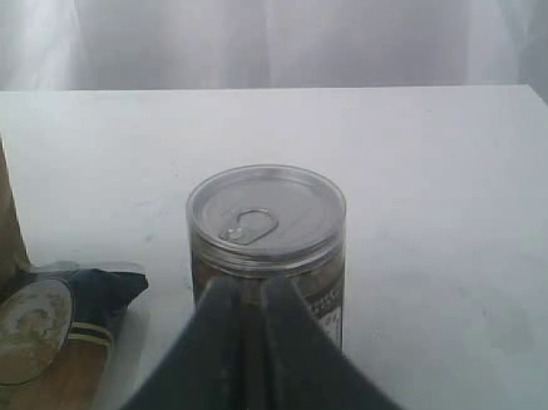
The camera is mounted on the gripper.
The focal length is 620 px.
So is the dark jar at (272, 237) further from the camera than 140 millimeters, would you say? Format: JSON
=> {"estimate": true}
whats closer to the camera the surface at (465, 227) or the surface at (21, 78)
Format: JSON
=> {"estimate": "surface at (465, 227)"}
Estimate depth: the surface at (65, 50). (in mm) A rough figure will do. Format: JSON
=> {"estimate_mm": 808}
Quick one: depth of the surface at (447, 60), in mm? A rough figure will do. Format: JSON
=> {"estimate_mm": 790}
